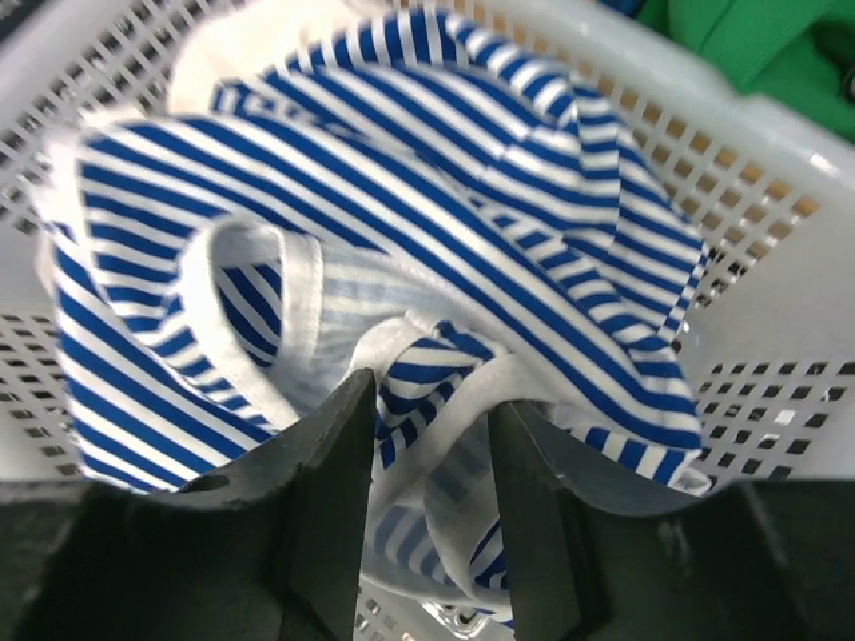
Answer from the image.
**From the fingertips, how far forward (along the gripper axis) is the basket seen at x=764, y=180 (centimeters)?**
7.5 cm.

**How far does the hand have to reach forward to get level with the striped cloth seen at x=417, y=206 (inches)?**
2.0 in.

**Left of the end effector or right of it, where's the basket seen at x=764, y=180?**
Right.

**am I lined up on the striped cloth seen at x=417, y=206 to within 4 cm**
Yep.

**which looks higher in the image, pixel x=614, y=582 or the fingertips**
The fingertips.

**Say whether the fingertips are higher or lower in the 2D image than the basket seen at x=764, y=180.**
Lower.

